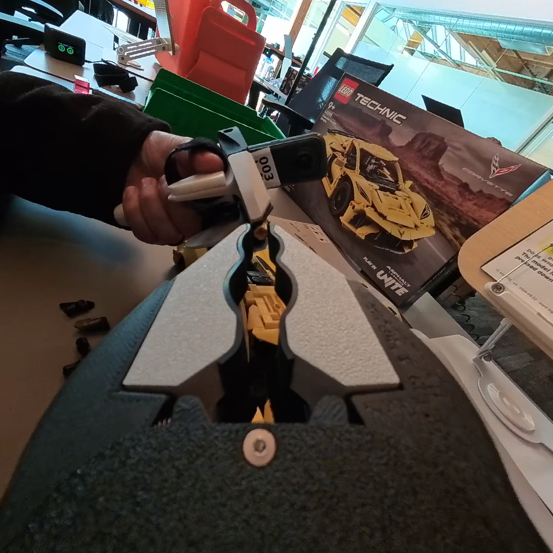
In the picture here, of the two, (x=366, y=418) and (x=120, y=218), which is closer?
(x=366, y=418)

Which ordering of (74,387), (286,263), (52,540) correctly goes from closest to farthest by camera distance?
1. (52,540)
2. (74,387)
3. (286,263)

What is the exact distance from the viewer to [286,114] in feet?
3.07

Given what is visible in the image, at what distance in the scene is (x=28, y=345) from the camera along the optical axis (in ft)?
0.63

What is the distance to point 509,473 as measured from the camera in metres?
0.32

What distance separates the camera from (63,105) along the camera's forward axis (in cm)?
22.6

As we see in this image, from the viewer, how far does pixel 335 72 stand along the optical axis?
4.110 ft

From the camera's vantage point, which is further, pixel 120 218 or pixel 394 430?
pixel 120 218

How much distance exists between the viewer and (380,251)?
49.4cm

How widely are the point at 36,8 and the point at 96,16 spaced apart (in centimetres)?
216.1

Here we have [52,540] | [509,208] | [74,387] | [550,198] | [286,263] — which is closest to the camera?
[52,540]

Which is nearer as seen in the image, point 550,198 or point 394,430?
point 394,430

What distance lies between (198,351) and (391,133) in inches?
20.69

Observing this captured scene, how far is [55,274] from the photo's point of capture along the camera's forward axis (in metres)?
0.24

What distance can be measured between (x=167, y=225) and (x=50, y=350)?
122 mm

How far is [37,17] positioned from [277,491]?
1806 mm

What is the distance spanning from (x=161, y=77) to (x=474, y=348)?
838mm

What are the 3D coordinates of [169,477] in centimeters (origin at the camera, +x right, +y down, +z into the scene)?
(-1.8, 3.3, 4.8)

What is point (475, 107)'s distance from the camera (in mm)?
3514

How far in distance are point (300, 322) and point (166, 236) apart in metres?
0.17

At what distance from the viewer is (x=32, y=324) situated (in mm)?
201

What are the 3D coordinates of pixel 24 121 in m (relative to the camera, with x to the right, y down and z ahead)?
(-0.218, -0.135, 0.220)

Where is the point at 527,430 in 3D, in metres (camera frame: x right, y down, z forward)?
(0.313, 0.190, 0.378)
